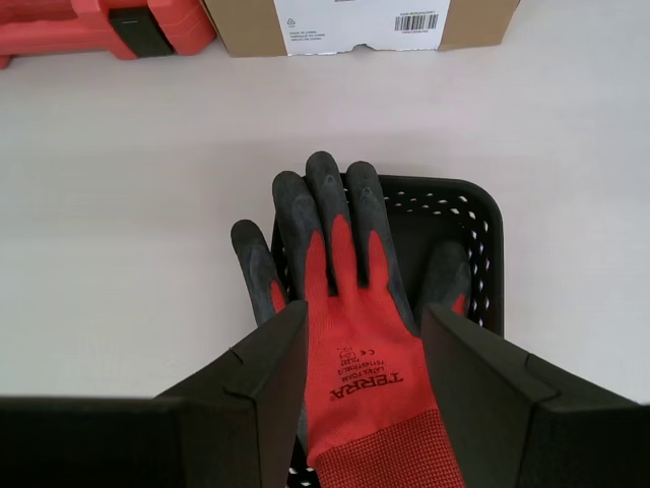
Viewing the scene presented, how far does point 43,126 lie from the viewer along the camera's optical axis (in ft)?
1.082

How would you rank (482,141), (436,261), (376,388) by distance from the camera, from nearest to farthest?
(376,388) < (436,261) < (482,141)

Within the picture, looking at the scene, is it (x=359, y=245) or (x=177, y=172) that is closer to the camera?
(x=359, y=245)

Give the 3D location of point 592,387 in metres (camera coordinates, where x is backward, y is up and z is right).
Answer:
(-0.062, -0.022, 0.041)

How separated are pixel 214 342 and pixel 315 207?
13.8 cm

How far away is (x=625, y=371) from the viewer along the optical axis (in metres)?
0.257

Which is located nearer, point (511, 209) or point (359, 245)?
point (359, 245)

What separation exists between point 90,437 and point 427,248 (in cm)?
25.5

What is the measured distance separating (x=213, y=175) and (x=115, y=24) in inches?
5.13

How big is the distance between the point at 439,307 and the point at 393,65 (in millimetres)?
268

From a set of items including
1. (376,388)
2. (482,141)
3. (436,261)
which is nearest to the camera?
(376,388)

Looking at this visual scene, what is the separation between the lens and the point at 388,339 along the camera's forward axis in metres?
0.199

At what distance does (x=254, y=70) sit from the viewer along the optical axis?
32.4 centimetres

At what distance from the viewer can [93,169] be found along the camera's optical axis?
1.044ft

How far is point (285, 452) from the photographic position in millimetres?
78

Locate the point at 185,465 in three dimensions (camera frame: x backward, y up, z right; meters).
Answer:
(-0.036, -0.020, -0.013)

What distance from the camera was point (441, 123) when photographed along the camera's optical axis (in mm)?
302

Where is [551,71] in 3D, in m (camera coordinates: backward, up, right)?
(-0.304, 0.135, 0.171)

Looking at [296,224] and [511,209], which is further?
[511,209]

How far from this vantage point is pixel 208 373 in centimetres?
6.5

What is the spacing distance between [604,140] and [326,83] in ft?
0.703

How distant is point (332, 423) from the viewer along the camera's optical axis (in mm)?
184

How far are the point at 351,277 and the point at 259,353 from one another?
0.135 meters
